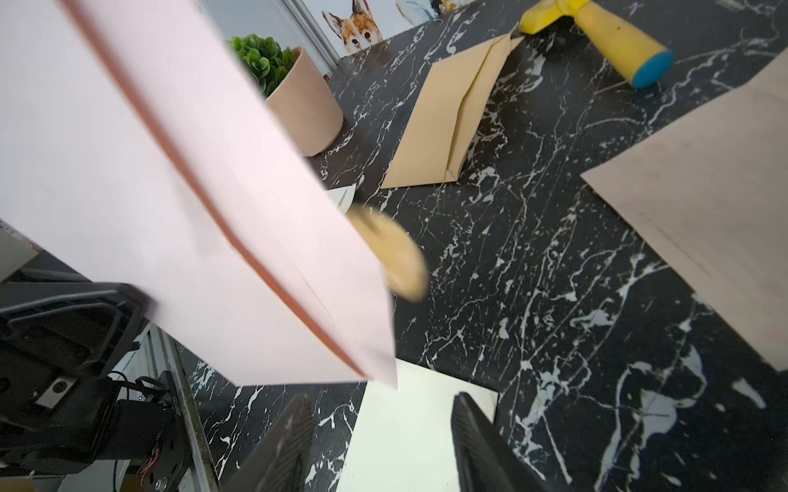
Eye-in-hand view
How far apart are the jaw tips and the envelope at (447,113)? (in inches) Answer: Right now, the envelope at (447,113) is 12.9 inches from the gripper tips.
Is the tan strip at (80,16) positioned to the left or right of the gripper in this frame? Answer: Horizontally, the tan strip at (80,16) is offset from the gripper to the left.
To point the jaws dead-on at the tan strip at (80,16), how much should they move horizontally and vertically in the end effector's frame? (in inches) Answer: In the gripper's frame, pointing the fingers straight at the tan strip at (80,16) calls for a shift of 2.5 inches to the left and 4.0 inches up.
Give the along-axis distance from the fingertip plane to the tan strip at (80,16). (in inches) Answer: The forward offset of the tan strip at (80,16) from the gripper's fingertips along the gripper's pointing direction is 0.3 inches.
